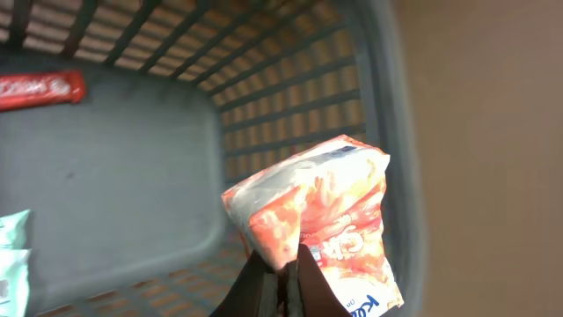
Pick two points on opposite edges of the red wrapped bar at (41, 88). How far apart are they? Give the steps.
Physical size ≈ 2.9 cm
Edges: (40, 73), (43, 105)
Size in pixels = √((43 − 40)² + (105 − 73)²) = 32 px
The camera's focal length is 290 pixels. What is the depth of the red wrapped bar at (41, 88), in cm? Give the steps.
Distance = focal length × physical size ÷ size in pixels = 290 × 2.9 ÷ 32 = 26.3 cm
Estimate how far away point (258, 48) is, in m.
0.312
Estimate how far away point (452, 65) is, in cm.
24.1
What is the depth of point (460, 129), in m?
0.239
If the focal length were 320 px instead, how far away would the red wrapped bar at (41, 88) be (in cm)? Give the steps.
Distance = focal length × physical size ÷ size in pixels = 320 × 2.9 ÷ 32 = 29.0 cm
